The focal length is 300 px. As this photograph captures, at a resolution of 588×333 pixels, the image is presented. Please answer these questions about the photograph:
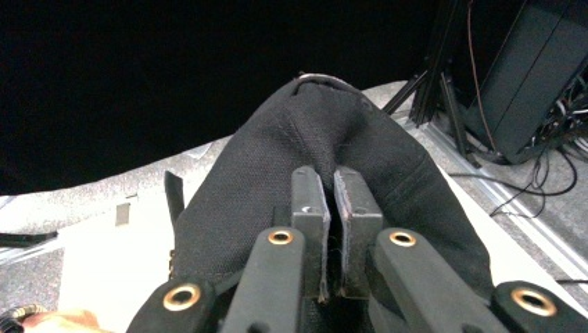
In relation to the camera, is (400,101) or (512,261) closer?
(512,261)

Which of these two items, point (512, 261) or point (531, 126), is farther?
point (531, 126)

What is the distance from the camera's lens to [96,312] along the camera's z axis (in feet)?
1.294

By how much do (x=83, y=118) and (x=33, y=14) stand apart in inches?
13.16

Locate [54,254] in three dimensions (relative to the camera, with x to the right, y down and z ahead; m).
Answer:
(-0.937, 0.347, 1.173)

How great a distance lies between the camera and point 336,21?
109.3 centimetres

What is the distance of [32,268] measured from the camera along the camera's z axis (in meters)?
1.141

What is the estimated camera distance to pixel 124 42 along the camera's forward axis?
892 mm

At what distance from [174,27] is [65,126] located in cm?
51.0

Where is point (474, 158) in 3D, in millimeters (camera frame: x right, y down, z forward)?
(798, -33, 1318)

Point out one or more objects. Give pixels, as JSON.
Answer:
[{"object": "bag", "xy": [312, 139]}]

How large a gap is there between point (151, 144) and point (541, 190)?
5.145ft

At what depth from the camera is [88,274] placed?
0.432m

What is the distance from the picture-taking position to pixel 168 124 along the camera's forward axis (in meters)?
1.149

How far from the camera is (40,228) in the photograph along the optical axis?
4.201ft

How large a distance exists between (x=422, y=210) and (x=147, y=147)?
1242 millimetres

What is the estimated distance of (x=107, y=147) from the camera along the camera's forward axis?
112.9 centimetres

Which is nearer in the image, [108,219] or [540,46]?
[108,219]
